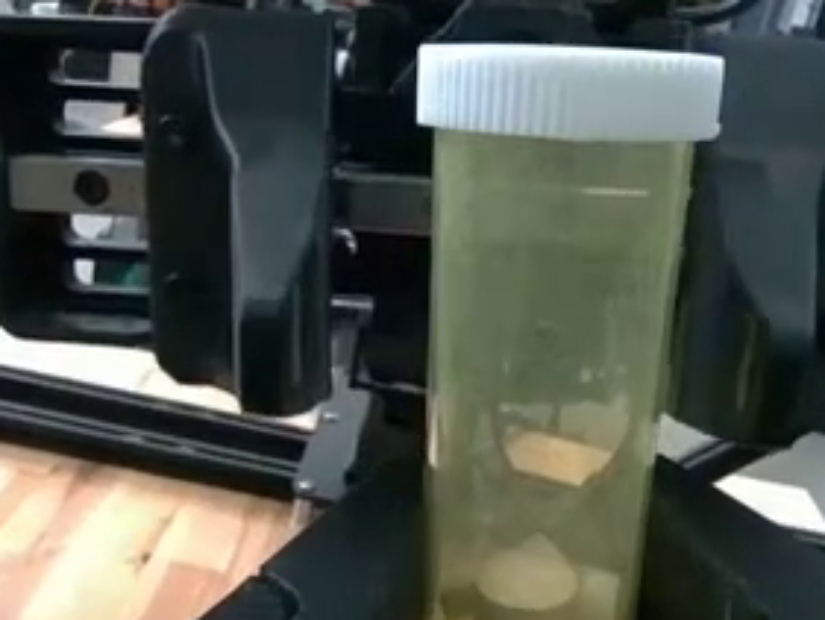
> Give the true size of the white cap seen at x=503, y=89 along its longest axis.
2.5 cm.
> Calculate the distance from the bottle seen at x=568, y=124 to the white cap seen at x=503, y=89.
0.6 cm.
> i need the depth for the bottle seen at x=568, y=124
7.7 cm.
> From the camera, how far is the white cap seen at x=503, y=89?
7.7 cm.
